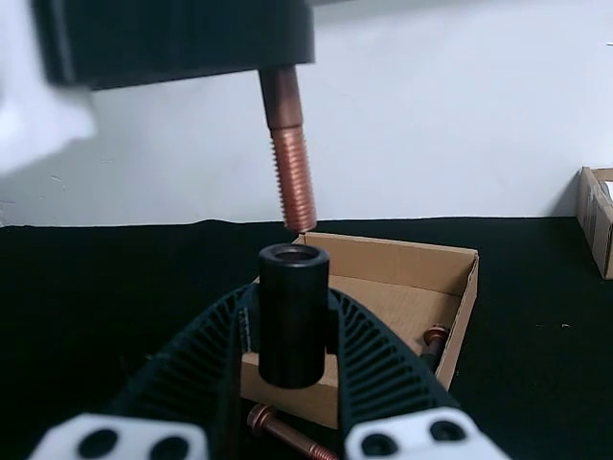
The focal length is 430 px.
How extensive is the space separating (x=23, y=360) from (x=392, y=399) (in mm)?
398

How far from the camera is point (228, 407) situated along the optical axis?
8.6 centimetres

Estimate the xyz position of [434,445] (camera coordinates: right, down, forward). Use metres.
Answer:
(0.023, 0.038, 0.074)

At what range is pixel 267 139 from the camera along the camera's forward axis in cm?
47.5

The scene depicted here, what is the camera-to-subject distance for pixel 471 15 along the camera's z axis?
1.211 feet

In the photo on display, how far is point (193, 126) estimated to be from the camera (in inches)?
19.48

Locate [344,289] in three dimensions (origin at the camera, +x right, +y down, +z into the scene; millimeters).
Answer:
(37, 57, 373)

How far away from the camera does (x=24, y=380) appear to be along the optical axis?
353 mm

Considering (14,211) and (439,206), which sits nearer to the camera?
(439,206)

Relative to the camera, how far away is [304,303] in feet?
0.40

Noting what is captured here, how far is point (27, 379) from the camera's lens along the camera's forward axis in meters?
0.35

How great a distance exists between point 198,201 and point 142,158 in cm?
8.6

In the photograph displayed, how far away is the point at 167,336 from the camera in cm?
37.1

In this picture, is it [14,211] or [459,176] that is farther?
[14,211]

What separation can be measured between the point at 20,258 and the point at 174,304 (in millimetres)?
297

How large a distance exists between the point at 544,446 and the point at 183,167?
0.44 meters

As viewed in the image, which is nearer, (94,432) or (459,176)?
(94,432)

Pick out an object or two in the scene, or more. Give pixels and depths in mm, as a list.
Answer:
- black sleeve (292,331): 120 mm
- cardboard box (402,257): 350 mm
- bench (97,288): 465 mm
